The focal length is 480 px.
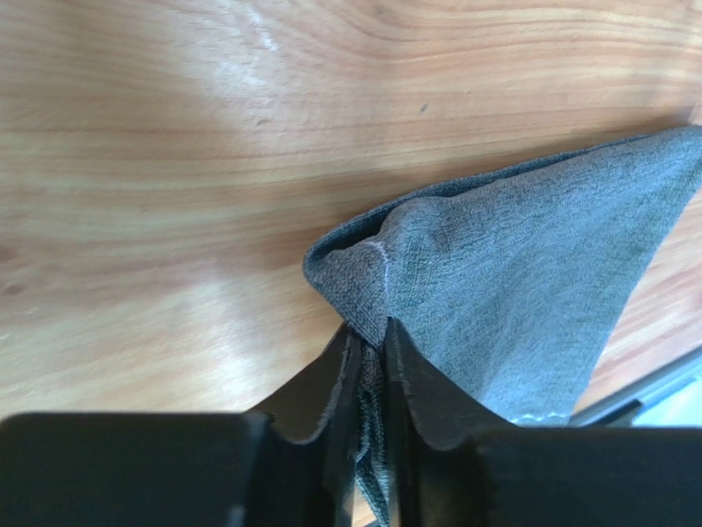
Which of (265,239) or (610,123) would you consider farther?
(610,123)

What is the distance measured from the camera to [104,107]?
11.1 centimetres

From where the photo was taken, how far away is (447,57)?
14.7 cm

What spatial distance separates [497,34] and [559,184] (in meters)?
0.069

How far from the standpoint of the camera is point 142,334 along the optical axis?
153mm

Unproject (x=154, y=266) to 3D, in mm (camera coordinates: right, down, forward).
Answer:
(-57, 1, 141)

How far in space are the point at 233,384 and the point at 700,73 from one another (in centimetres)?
25.8

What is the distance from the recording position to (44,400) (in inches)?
5.88

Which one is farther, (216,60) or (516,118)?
(516,118)

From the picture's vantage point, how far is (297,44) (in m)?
0.123

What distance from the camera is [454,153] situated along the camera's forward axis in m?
0.172

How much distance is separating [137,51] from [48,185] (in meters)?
0.038

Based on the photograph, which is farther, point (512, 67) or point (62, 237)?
point (512, 67)

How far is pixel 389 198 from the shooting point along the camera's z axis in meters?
0.170

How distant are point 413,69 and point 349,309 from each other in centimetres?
7.5

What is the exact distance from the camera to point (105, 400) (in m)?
0.161

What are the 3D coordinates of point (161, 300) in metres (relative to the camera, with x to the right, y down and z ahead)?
(-0.058, 0.011, 0.148)

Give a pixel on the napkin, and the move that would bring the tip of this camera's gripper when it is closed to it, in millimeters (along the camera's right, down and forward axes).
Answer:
[516,263], offset (69, -20, 64)
